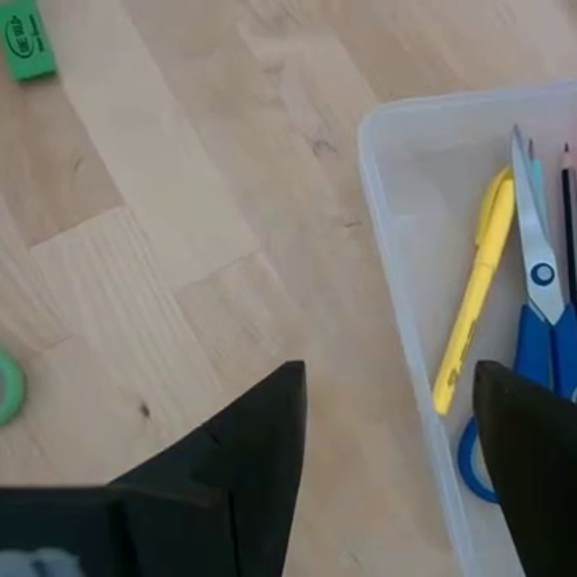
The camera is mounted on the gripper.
Input: left or right for the blade near 537,250
Answer in JSON.
Output: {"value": "right"}
Input: left or right for the blue scissors near 548,345
Answer in JSON.
Output: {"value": "right"}
Input: left or right for the yellow pen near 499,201
Answer in JSON.
Output: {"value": "right"}
Input: How big a vertical shift, in the end effector's frame, aims the gripper at the yellow pen? (Unit: centimetres) Answer in JSON. Count down as positive.
Output: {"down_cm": -0.7}
